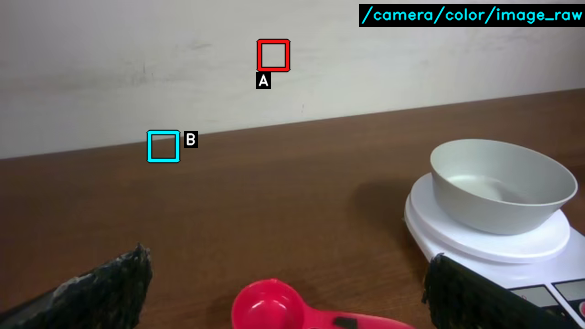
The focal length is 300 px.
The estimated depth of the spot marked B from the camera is 22.7 inches.
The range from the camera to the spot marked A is 22.3 inches.
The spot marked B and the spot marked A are 10.9 inches apart.
